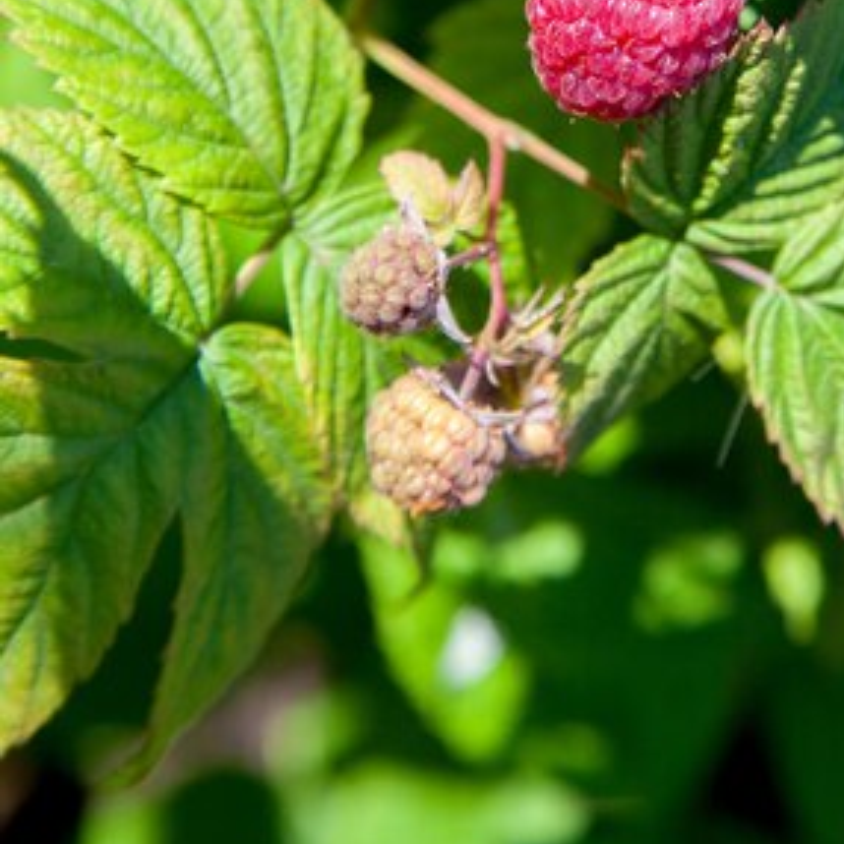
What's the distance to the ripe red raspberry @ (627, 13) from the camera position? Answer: Roughly 11.3 in.
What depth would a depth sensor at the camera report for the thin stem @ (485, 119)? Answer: Roughly 13.2 in.
